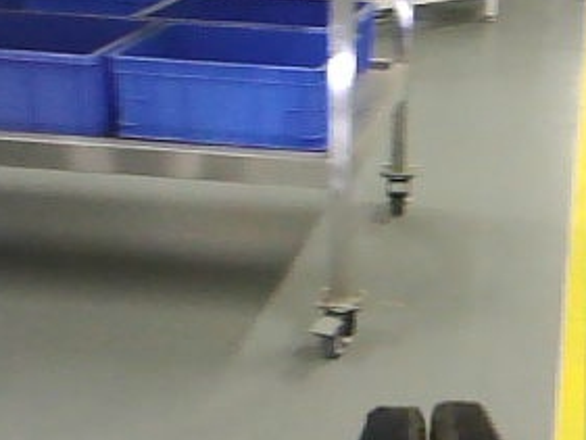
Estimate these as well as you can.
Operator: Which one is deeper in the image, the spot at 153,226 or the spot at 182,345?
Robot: spot at 153,226
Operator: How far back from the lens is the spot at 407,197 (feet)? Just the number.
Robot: 9.0
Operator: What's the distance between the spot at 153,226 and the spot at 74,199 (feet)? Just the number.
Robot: 1.0
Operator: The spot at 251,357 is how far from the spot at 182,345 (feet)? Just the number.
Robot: 0.5
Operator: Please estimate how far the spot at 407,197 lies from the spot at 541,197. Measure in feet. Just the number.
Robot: 1.2
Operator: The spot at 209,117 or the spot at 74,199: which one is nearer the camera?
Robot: spot at 209,117
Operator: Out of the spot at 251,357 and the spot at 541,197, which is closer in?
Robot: spot at 251,357
